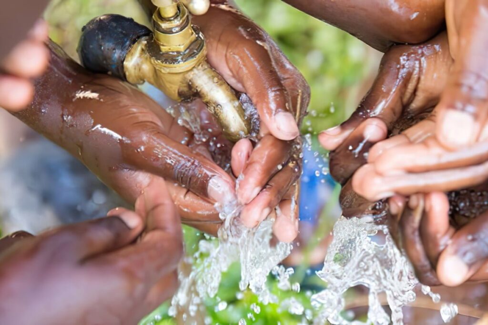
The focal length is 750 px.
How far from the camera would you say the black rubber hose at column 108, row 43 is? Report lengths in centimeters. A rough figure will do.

41 cm.

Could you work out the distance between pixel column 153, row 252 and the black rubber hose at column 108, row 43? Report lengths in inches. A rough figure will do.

6 in.

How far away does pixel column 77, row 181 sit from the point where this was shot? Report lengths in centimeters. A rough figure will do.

46 cm.

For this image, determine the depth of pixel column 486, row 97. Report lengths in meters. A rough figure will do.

0.30 m.

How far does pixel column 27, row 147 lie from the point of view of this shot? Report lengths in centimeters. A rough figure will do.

44 cm.

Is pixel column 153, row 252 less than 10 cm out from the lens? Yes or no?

No.

